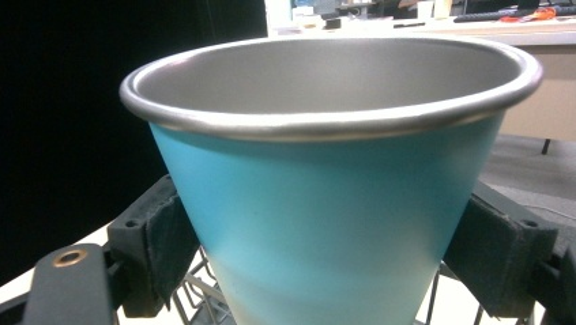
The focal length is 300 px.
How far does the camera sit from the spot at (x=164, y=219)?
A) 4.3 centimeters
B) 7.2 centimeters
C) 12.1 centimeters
B
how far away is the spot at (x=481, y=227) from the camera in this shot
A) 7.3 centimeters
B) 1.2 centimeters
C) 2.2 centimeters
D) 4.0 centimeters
A
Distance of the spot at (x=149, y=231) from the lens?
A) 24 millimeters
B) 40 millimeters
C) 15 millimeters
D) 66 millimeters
D
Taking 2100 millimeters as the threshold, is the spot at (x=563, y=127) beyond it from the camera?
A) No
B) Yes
A
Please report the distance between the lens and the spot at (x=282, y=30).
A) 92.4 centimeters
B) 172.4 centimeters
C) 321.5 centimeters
B
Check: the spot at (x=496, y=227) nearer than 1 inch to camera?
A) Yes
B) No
B
